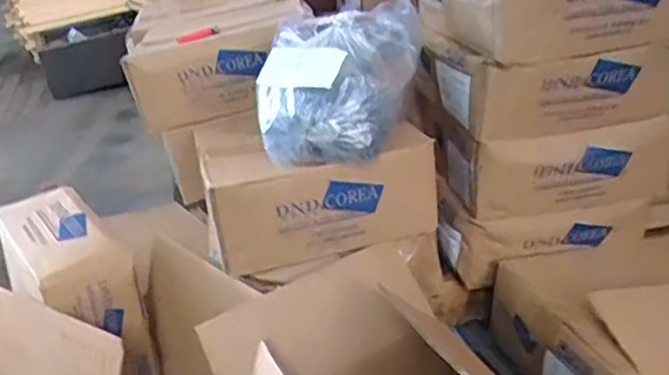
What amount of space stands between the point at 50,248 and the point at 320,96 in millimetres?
481

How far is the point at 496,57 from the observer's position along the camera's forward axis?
94.6 cm

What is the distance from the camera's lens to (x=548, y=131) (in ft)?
3.201

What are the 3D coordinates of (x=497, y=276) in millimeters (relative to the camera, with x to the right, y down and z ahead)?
(258, 142, 1065)

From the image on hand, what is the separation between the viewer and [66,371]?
919 mm

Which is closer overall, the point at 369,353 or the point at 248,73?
the point at 369,353

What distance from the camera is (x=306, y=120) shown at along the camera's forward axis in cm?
89.7

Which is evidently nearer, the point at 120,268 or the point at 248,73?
the point at 120,268

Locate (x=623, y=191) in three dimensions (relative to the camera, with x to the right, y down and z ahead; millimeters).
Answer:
(449, 6, 1045)

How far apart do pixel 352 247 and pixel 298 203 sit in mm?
113

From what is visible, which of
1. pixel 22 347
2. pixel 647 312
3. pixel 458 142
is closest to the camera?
pixel 647 312

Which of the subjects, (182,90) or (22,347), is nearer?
(22,347)

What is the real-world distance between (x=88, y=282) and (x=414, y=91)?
658 millimetres

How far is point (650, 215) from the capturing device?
1103 mm

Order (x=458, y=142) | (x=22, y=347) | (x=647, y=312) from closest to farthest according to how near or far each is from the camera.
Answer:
(x=647, y=312)
(x=22, y=347)
(x=458, y=142)

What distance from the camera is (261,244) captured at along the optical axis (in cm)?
94.9

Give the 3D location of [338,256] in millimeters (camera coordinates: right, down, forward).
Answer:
(6, 99, 964)

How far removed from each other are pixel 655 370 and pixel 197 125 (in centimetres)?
79.2

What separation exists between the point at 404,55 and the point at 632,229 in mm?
482

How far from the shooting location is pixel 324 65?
2.993 feet

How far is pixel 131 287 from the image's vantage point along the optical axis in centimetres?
101.2

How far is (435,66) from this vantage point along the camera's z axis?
109.6cm

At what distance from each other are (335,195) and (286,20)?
12.92 inches
